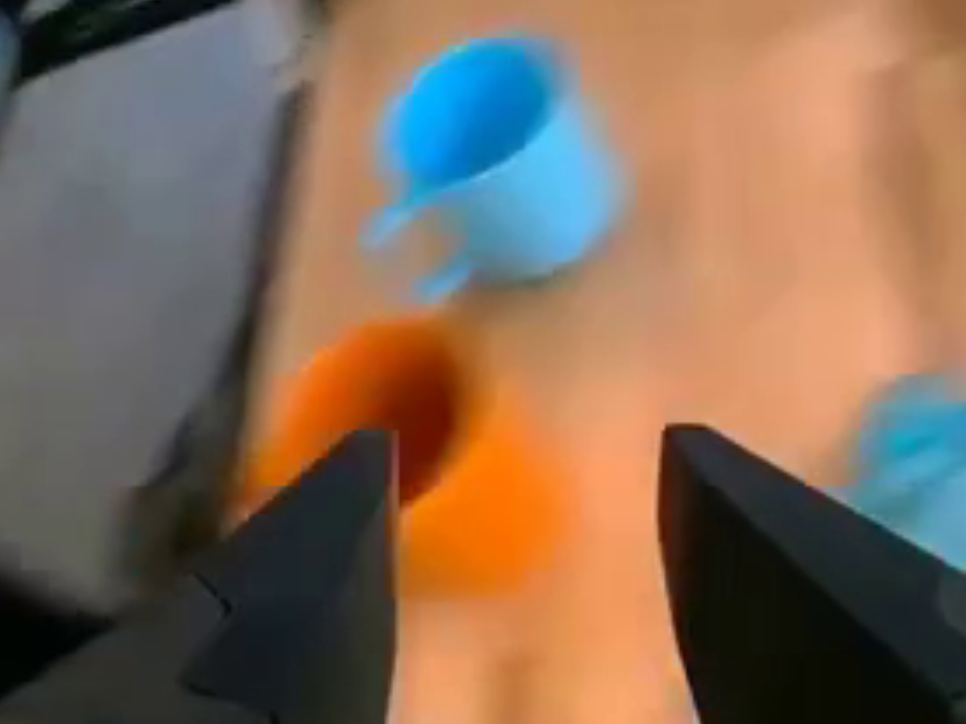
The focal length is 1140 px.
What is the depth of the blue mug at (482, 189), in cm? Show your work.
Real span ≈ 11.0 cm
Edges: (420, 71), (530, 278)
Apparent span = √((530 - 420)² + (278 - 71)²) = 234 px
Distance = focal length · real span / apparent span = 1140 · 11.0 / 234 = 53.6 cm
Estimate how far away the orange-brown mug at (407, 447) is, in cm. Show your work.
Real span ≈ 11.7 cm
Edges: (292, 392), (557, 519)
Apparent span = √((557 - 292)² + (519 - 392)²) = 294 px
Distance = focal length · real span / apparent span = 1140 · 11.7 / 294 = 45.4 cm
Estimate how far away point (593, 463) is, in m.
0.48
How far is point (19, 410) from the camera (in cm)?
202.4
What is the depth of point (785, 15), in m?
0.58
